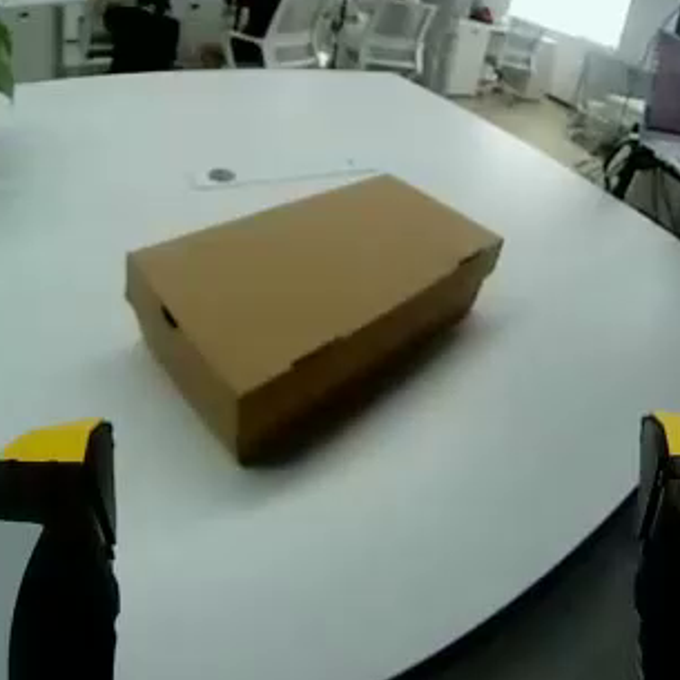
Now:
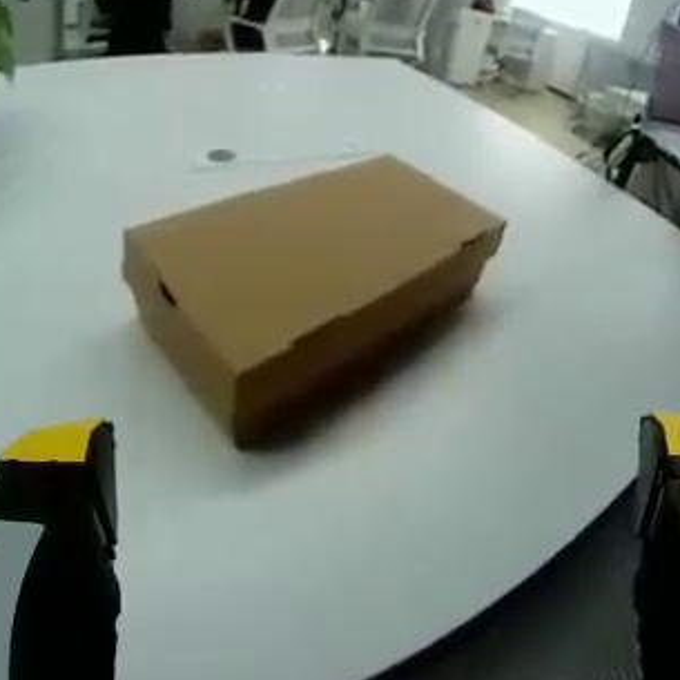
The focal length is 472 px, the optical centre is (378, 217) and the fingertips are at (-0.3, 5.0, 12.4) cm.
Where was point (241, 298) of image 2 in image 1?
[242, 320]
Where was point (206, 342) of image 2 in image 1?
[209, 364]
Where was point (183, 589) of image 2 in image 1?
[185, 599]
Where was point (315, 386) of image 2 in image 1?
[317, 404]
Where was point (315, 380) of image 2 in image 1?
[317, 398]
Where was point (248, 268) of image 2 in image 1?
[249, 291]
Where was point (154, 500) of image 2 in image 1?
[157, 514]
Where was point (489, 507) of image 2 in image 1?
[489, 520]
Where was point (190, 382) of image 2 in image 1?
[193, 401]
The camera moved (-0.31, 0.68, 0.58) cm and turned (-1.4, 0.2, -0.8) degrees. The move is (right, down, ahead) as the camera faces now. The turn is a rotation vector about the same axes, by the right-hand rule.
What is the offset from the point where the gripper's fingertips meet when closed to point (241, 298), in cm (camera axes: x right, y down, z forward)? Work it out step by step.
Match in image 1: (242, 320)
Lens distortion: small
With the camera's turn undone = (242, 320) rotated by (1.4, -0.2, 0.8) degrees = (240, 306)
Disparity in y = 306 - 298 = 8 px, too small to triangulate
Depth by eye: about 28.3 cm
Right of the camera: about -8.6 cm
Down from the camera: about 5.0 cm
Offset = (right, down, depth) - fingertips = (-8.6, 5.0, 28.3) - (-0.3, 5.0, 12.4) = (-8.3, 0.0, 15.9) cm
Would the fingertips close on that exact spot? no
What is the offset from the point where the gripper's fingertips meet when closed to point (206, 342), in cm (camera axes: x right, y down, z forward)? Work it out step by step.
Match in image 1: (209, 364)
Lens distortion: too large to triangulate
Depth by eye: about 25.1 cm
Right of the camera: about -9.9 cm
Down from the camera: about 7.1 cm
Offset = (right, down, depth) - fingertips = (-9.9, 7.1, 25.1) - (-0.3, 5.0, 12.4) = (-9.6, 2.1, 12.7) cm
Would the fingertips close on that exact spot? no
